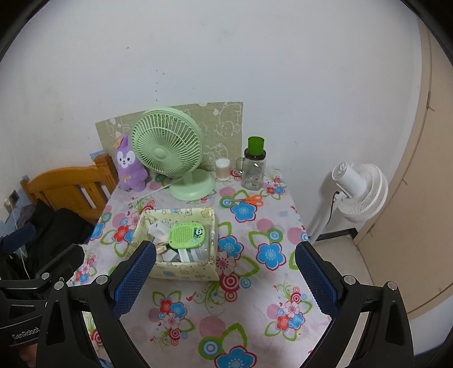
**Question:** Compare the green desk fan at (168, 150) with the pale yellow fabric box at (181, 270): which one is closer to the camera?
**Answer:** pale yellow fabric box

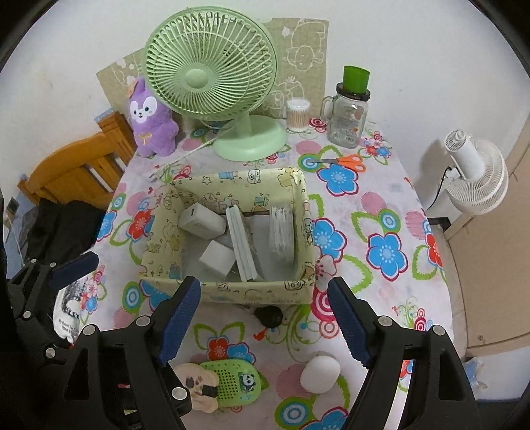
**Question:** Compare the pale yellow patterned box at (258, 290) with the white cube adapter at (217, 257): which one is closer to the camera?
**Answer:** pale yellow patterned box

